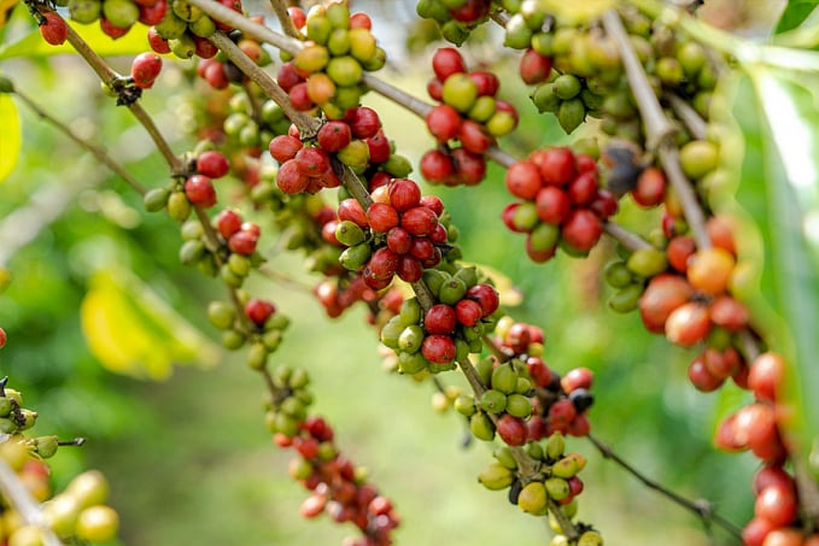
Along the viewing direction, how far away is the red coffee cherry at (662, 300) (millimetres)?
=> 339 mm.
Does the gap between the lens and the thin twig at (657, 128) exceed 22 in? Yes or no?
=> no
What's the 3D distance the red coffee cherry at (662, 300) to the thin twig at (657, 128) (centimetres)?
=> Approximately 4.6 cm.
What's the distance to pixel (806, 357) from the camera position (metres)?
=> Roughly 0.297 m.
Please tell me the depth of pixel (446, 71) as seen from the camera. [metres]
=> 0.380 m.
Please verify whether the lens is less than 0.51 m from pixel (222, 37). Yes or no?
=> yes
